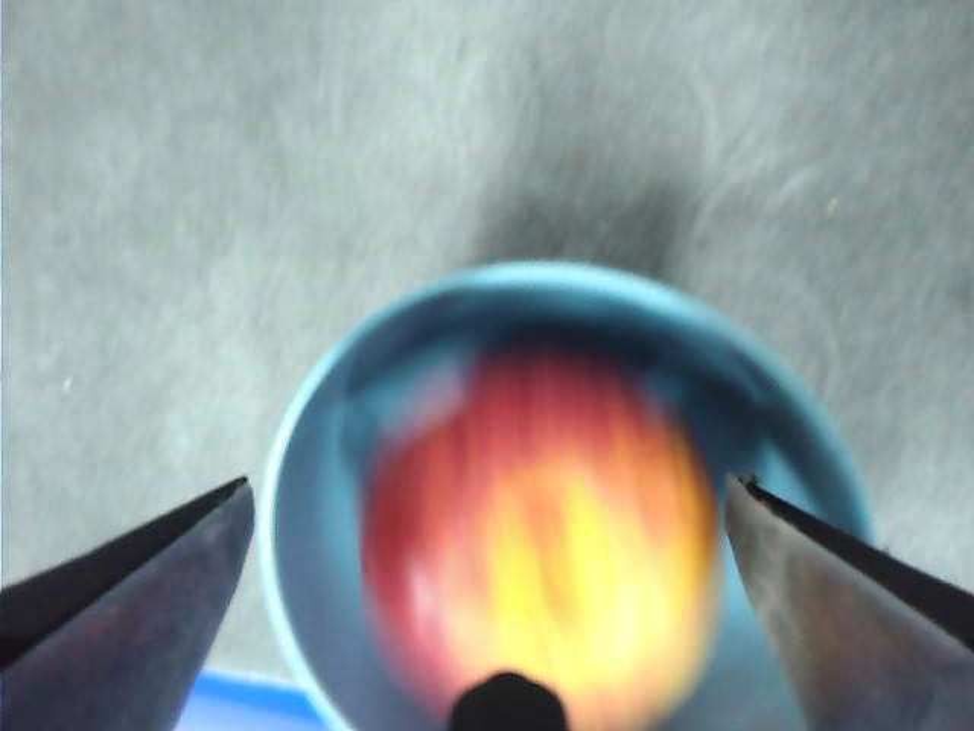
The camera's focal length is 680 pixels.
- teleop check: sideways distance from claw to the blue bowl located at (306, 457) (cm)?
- Left by 4.2 centimeters
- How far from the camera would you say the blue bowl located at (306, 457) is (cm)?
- 14.9 centimeters
